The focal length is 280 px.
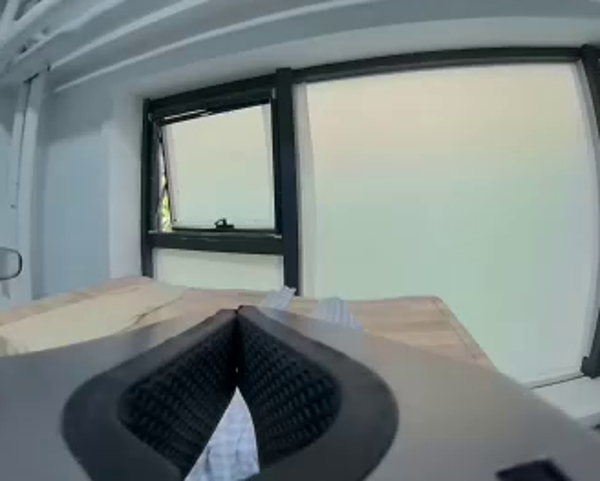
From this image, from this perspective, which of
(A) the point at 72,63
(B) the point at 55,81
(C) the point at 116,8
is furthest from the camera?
(B) the point at 55,81

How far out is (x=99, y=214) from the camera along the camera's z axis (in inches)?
50.78

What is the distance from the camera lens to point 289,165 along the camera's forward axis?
1328mm

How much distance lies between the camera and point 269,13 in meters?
0.993

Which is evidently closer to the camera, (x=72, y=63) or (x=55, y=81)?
(x=72, y=63)

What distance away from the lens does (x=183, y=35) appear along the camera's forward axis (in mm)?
1073

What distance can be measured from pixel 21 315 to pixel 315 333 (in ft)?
3.373

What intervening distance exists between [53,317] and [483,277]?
178.8 centimetres

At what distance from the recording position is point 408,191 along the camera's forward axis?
1.359m

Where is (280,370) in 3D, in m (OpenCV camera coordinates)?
(-0.005, 0.043, 0.091)

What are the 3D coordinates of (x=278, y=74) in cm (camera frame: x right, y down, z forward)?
(-8.3, -85.7, 127.3)

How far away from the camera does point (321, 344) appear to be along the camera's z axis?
89 millimetres

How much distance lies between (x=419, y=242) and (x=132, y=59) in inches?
72.34

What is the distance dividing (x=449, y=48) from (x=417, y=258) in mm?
1054

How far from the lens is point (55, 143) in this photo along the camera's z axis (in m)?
1.333

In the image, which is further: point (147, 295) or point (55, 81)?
point (55, 81)

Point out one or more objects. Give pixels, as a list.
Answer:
- pants (224, 448)

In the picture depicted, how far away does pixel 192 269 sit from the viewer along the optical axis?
1.599 metres
